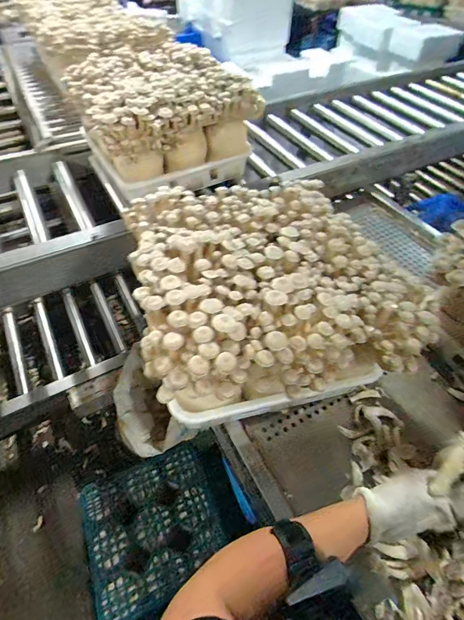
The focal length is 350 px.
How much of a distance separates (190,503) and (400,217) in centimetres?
127.3

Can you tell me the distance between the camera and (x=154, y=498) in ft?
4.051

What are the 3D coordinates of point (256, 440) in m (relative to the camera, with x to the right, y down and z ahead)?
(0.050, 0.263, 0.710)

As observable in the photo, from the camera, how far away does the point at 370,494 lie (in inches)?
16.29

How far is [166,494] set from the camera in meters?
1.241

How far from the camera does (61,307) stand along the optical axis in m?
1.694

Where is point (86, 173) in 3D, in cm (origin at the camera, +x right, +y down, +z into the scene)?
(-56.1, -52.3, 135.4)

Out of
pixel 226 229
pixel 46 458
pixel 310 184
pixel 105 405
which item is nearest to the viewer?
pixel 226 229

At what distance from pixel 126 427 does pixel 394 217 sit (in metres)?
1.215

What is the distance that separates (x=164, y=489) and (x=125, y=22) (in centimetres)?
198.2

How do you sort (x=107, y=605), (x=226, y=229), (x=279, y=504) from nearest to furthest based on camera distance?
1. (x=279, y=504)
2. (x=226, y=229)
3. (x=107, y=605)

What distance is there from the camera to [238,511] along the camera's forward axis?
1.224 m

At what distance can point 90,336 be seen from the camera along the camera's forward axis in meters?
1.671

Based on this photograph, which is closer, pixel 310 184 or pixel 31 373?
pixel 310 184

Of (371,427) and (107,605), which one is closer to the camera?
(371,427)

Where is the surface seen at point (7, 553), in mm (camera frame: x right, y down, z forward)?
(-871, 947, 1368)

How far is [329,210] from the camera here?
797 mm

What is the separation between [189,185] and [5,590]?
1616 millimetres

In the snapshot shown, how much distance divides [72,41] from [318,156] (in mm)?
1071

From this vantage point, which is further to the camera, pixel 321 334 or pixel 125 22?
pixel 125 22

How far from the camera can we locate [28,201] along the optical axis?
110.8 cm

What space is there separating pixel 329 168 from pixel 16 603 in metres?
2.053

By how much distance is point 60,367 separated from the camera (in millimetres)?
1471
